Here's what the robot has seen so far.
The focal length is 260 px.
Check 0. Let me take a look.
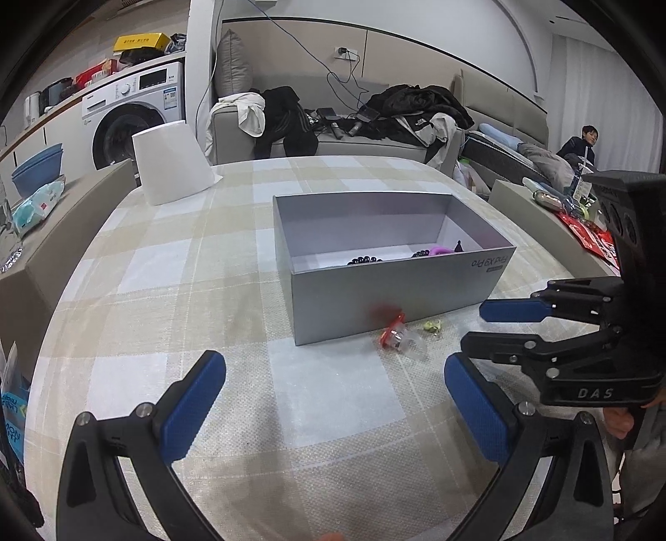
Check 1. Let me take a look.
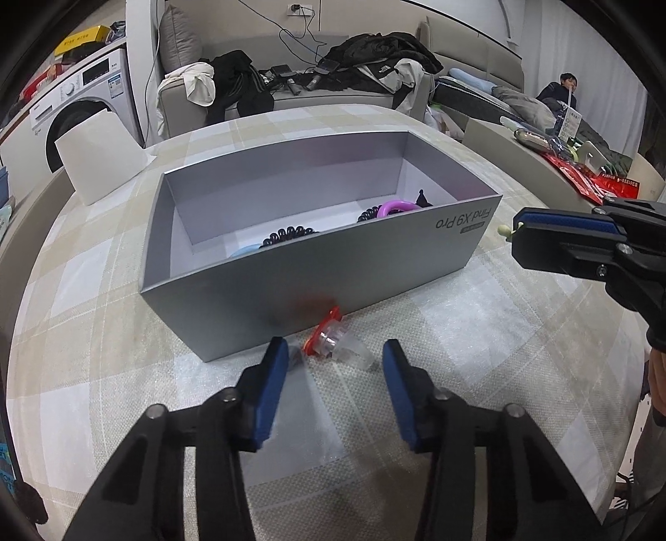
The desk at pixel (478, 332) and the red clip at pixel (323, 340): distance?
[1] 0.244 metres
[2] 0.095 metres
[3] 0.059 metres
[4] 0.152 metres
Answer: [2] 0.095 metres
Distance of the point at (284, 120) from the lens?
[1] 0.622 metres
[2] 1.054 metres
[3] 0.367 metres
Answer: [3] 0.367 metres
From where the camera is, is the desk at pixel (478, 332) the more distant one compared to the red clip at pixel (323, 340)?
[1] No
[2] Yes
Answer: [2] Yes
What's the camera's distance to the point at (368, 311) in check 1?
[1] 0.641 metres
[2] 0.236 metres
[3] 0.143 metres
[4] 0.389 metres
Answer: [3] 0.143 metres
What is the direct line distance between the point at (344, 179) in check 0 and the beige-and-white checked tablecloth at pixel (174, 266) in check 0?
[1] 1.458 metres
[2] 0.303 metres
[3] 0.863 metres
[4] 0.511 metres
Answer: [2] 0.303 metres
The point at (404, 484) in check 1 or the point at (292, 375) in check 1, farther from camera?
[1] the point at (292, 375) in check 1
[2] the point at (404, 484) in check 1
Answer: [1] the point at (292, 375) in check 1
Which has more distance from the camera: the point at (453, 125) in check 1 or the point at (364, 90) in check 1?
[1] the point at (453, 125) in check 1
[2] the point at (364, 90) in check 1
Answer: [1] the point at (453, 125) in check 1
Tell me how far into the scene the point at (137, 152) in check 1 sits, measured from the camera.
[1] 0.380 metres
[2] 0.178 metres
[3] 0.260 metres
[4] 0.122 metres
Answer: [3] 0.260 metres
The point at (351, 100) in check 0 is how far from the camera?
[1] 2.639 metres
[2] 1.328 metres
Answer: [2] 1.328 metres
